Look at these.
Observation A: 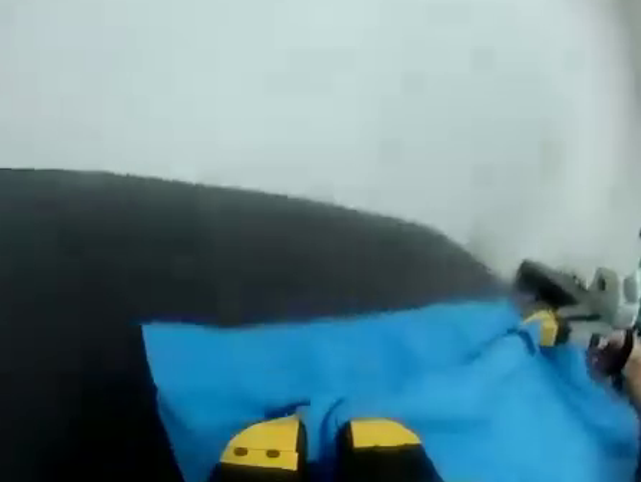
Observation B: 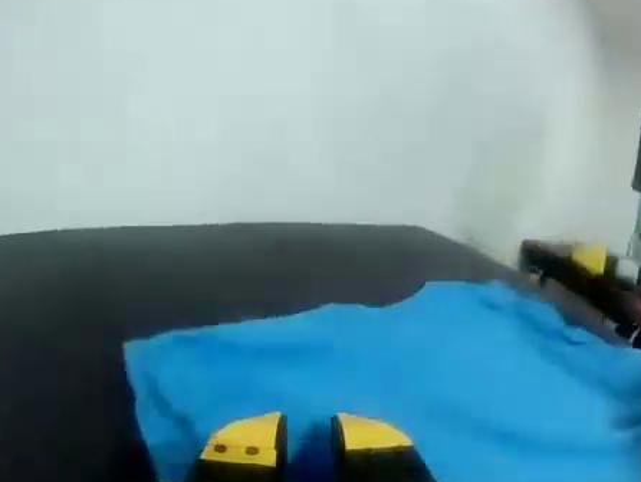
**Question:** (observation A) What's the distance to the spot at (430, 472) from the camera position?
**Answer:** 0.060 metres

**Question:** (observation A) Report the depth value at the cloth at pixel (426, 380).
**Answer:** 0.177 metres

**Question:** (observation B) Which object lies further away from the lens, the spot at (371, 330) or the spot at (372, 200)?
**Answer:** the spot at (372, 200)

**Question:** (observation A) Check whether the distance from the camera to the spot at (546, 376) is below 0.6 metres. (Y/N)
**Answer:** Y

